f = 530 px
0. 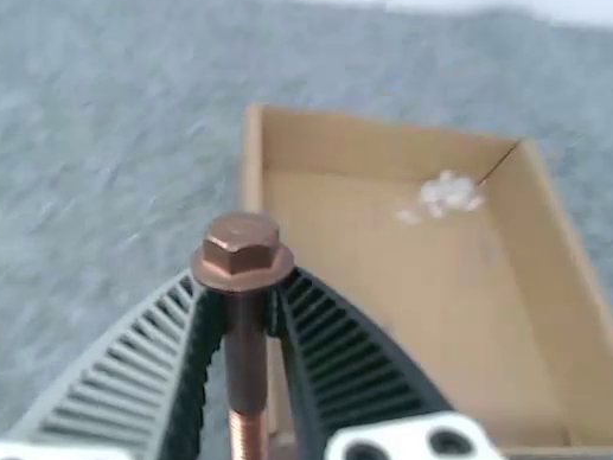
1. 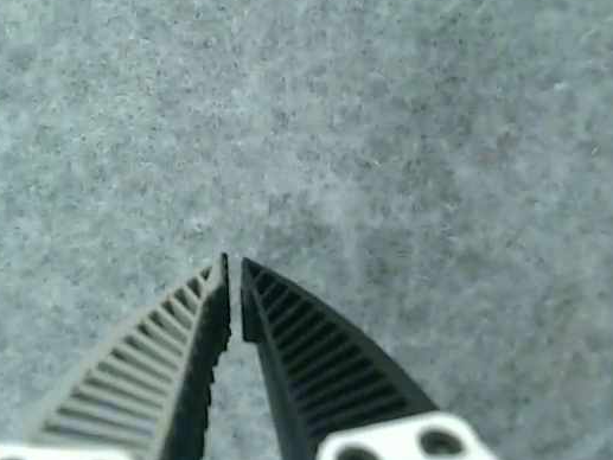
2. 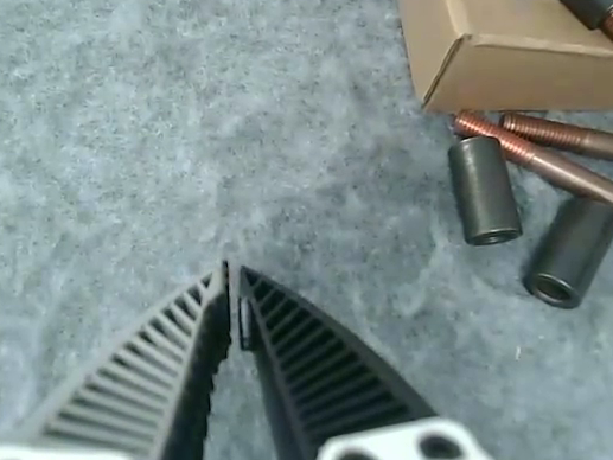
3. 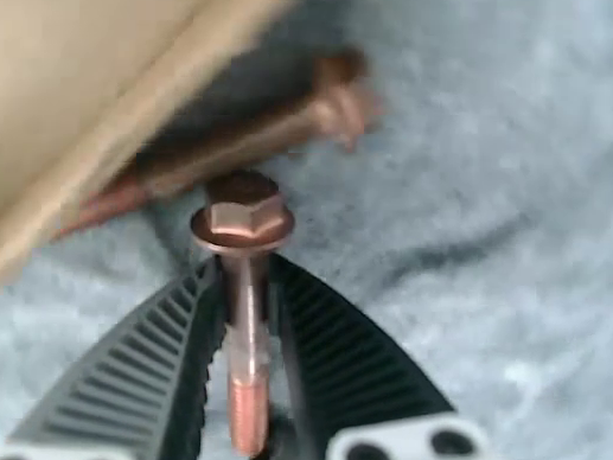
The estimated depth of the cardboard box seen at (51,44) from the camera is 10.7 centimetres.
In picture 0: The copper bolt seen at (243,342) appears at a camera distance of 12.1 centimetres.
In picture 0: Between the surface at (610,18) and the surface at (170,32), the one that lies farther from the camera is the surface at (610,18).
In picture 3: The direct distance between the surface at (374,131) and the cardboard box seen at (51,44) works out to 6.9 centimetres.
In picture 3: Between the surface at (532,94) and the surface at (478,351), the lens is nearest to the surface at (532,94).
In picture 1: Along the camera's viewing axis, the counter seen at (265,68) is 16.0 centimetres out.
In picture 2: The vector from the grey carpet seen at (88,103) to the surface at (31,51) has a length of 2.6 centimetres.
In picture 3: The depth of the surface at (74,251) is 12.6 centimetres.
